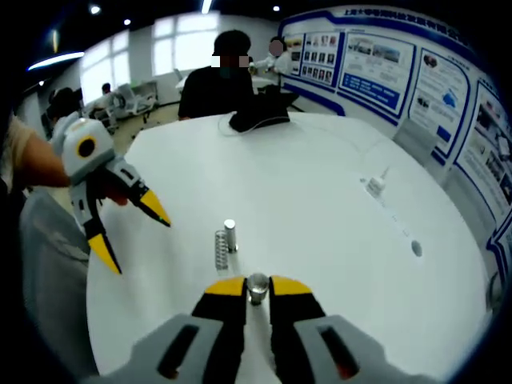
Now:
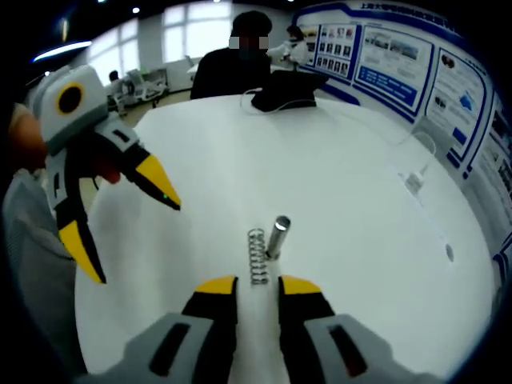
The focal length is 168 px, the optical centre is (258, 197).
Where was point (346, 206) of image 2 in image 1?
[300, 212]
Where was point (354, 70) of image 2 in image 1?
[338, 78]
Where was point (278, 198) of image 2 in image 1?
[242, 207]
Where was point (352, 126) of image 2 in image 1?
[322, 137]
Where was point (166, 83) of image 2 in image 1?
[156, 97]
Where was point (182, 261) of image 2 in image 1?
[171, 255]
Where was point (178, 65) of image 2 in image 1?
[167, 78]
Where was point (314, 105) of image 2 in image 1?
[287, 120]
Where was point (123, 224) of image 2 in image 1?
[127, 231]
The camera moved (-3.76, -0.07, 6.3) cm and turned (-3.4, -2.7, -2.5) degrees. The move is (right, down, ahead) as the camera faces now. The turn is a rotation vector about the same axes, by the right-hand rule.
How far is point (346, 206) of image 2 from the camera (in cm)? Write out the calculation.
Same point in image 1: (300, 212)
Lens distortion: too large to triangulate
Depth ~ 20.2 cm
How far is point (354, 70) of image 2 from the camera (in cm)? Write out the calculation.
Same point in image 1: (338, 78)
Lens distortion: too large to triangulate
Depth ~ 170.2 cm
